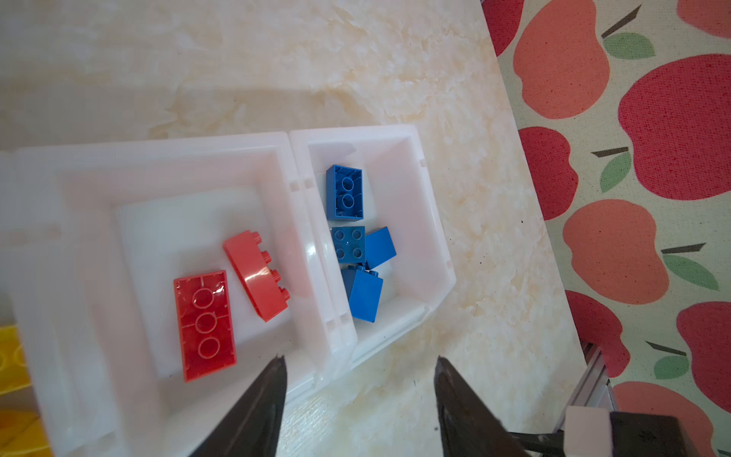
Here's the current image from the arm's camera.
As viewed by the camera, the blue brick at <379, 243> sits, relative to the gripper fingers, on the right.
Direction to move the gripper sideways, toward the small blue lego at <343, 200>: left.
